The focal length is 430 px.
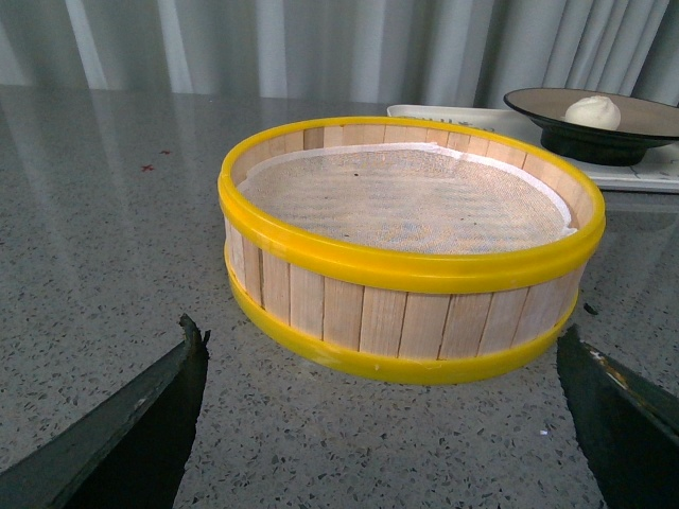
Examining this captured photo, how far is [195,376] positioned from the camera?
91 millimetres

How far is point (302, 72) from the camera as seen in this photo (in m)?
0.683

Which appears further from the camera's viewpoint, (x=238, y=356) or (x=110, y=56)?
(x=110, y=56)

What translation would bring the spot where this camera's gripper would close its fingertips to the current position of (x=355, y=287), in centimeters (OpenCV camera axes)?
(-0.2, -1.0, 7.0)

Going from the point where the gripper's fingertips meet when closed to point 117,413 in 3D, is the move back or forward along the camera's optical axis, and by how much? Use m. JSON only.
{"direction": "back", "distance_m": 0.031}

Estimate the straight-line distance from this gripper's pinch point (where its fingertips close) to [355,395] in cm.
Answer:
9.5

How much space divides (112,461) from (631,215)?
434 millimetres

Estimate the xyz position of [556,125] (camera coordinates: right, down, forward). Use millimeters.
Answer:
(224, -140, 434)

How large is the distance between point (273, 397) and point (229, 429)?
2.3 centimetres

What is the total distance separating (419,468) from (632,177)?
419 millimetres

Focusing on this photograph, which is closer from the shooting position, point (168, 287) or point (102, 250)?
point (168, 287)

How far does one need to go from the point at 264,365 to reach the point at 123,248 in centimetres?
14.6

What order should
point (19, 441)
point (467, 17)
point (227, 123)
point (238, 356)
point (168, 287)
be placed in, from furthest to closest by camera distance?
1. point (467, 17)
2. point (227, 123)
3. point (168, 287)
4. point (238, 356)
5. point (19, 441)

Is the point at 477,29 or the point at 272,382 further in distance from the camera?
the point at 477,29

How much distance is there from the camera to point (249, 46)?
66.3cm

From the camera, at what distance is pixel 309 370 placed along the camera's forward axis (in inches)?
7.86

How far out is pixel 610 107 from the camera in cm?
43.8

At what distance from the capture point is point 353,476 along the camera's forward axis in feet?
0.511

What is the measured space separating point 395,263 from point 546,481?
0.326 ft

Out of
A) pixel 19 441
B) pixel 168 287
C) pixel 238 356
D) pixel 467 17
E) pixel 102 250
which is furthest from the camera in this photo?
pixel 467 17

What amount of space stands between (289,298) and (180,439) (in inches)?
4.26

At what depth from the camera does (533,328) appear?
196 millimetres

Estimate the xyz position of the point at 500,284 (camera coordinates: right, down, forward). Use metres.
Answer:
(0.064, 0.009, 0.168)

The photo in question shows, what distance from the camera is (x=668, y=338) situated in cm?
23.3

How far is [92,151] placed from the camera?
0.435 meters

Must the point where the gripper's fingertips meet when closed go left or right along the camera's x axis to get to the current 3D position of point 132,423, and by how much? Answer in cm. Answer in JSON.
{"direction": "left", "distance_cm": 4.3}

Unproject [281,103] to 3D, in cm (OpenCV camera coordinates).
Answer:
(-9.3, -25.6, 68.5)
